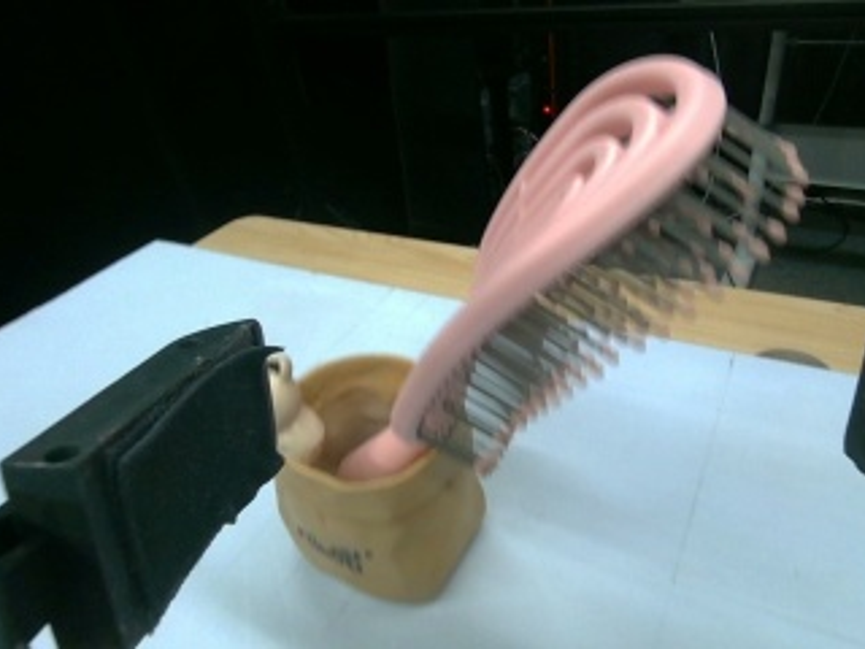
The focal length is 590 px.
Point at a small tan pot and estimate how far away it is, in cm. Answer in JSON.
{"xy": [382, 531], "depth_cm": 20.8}
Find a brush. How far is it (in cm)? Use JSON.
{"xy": [652, 198], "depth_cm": 9.3}
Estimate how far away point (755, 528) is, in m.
0.25
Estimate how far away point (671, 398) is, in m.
0.32
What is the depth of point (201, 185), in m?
1.31
